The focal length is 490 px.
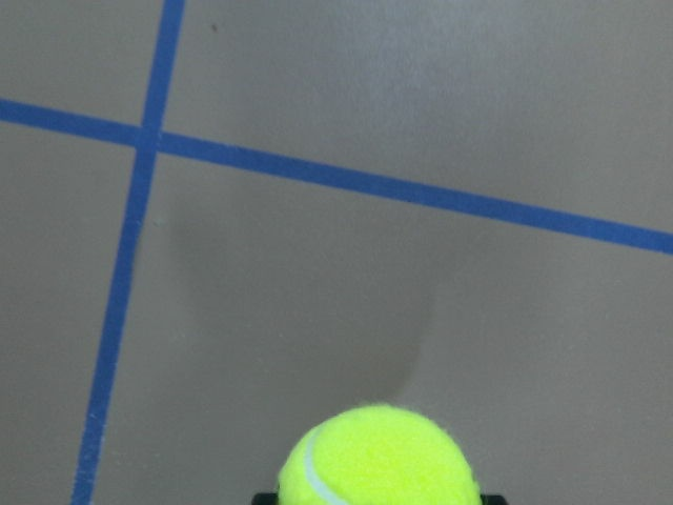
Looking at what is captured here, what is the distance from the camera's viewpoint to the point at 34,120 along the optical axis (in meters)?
0.231

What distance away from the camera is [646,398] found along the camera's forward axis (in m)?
0.243

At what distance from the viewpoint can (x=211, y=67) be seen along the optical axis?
0.763 ft

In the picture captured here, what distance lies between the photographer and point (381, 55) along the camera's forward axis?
234 mm

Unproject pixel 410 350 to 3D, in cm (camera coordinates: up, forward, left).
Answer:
(-4.9, 23.9, -3.6)

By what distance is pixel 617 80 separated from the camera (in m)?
0.238

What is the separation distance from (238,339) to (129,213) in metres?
0.080

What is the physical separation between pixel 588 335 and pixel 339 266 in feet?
0.423

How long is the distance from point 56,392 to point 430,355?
0.603 ft

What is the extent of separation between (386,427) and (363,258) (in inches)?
4.04

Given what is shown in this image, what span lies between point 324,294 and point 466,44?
139mm

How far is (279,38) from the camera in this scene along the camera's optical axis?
0.233 metres

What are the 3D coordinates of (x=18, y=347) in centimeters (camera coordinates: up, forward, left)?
(-4.7, 23.5, 15.5)

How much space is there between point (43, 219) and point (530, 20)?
0.255 meters

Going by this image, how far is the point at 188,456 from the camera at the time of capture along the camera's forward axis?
238 millimetres

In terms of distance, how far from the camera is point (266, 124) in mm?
234

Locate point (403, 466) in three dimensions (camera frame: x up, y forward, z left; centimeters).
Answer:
(-6.0, 13.5, -1.9)

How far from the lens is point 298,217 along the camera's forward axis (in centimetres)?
23.6
